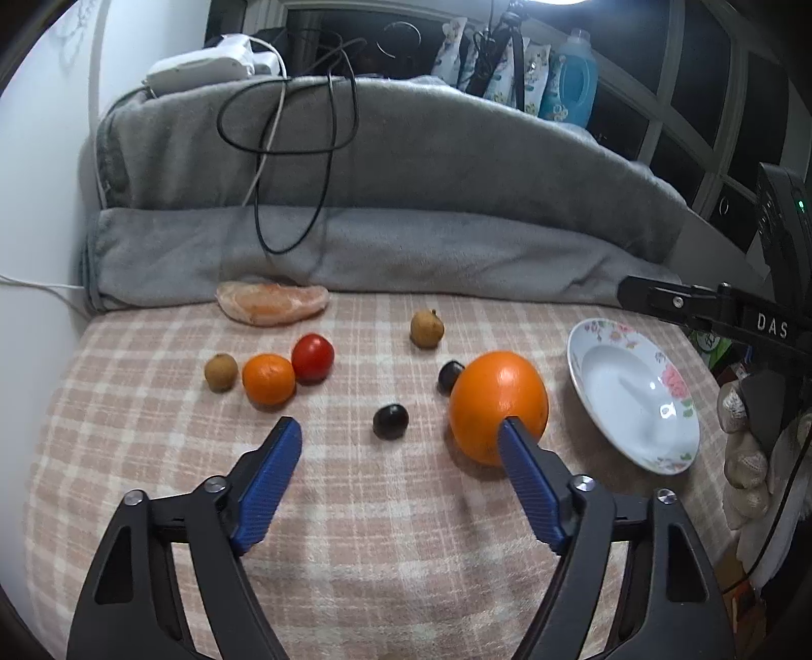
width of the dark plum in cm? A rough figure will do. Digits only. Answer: 2
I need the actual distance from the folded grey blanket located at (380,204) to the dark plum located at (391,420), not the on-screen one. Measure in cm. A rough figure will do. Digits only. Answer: 22
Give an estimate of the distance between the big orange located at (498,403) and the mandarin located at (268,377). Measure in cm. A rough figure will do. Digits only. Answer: 14
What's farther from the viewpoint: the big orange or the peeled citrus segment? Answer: peeled citrus segment
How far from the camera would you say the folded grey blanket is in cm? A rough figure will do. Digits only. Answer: 30
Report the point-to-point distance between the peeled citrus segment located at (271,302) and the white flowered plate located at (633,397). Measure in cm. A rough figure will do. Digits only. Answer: 35
